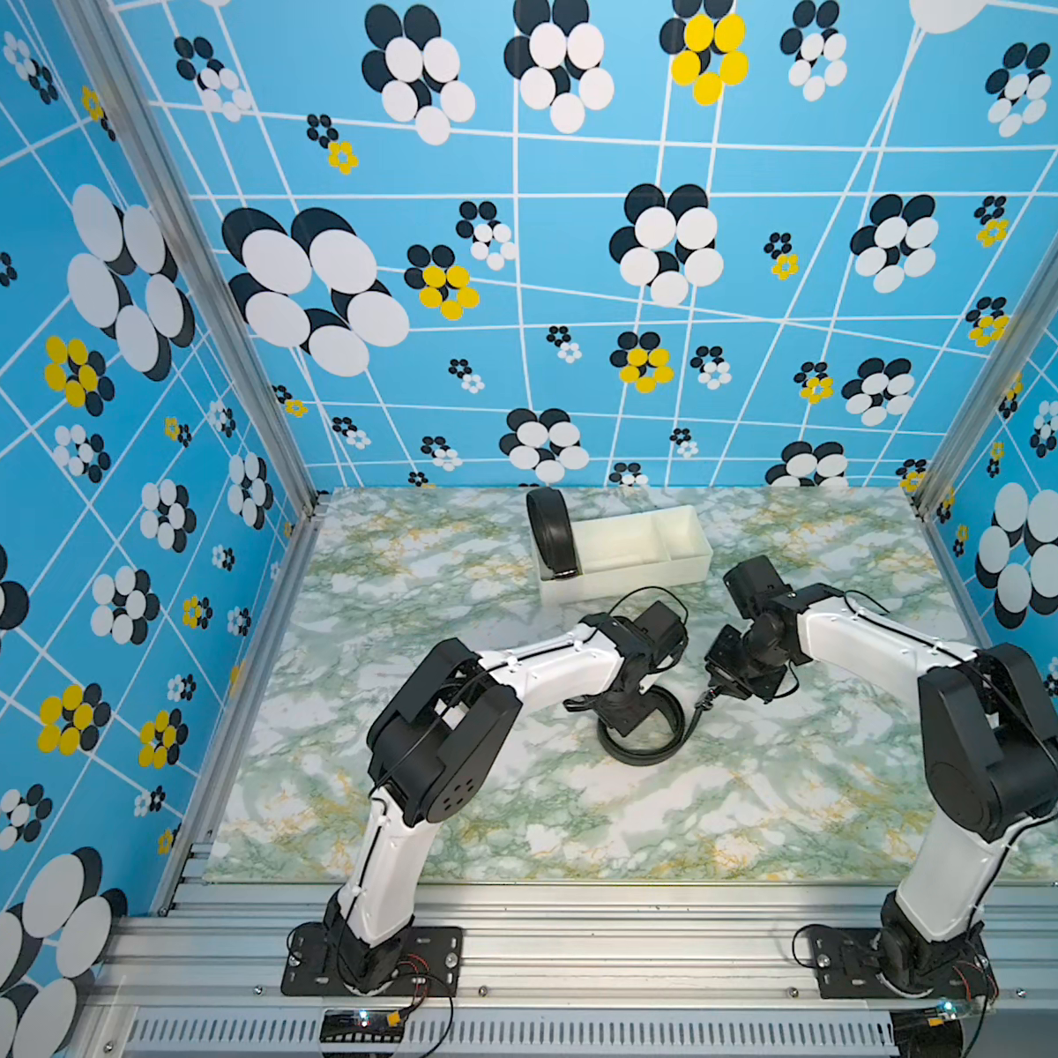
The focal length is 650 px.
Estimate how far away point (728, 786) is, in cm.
88.6
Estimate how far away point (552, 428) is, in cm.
115.6
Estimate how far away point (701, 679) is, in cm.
99.1
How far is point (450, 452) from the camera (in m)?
1.20
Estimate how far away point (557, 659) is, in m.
0.62
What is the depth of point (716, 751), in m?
0.92
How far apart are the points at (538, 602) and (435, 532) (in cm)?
25.2
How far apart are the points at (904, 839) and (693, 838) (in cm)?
27.3
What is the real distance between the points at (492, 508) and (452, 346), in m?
0.31
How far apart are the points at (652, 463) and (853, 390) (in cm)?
36.2
